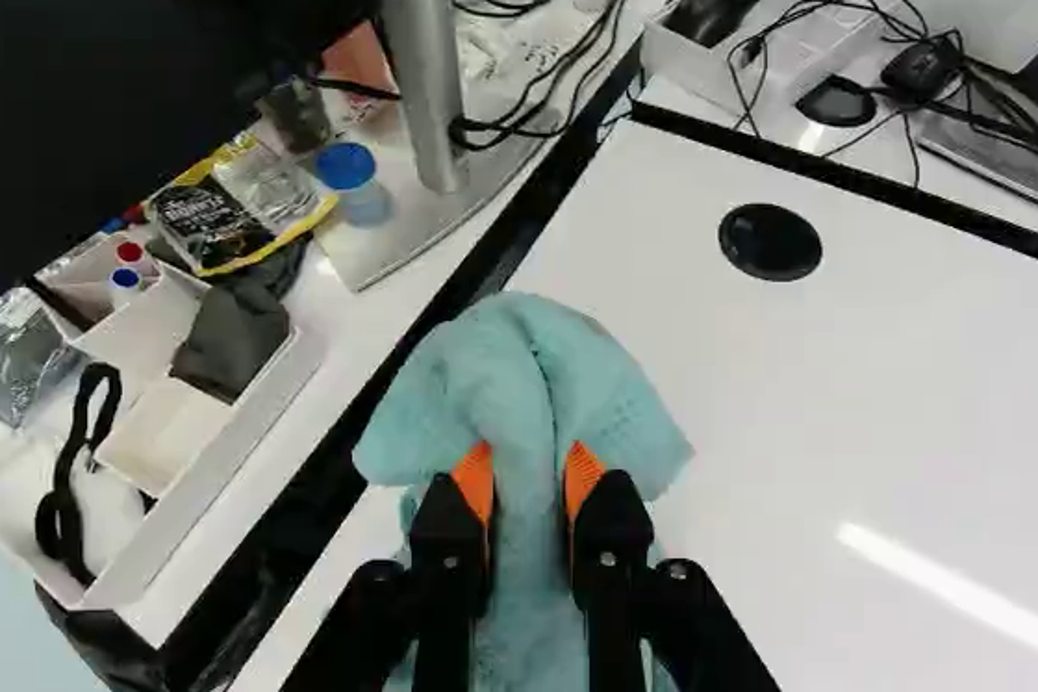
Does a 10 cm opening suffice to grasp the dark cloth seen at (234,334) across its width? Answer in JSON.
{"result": true}
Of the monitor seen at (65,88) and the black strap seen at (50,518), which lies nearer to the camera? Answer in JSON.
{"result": "monitor"}
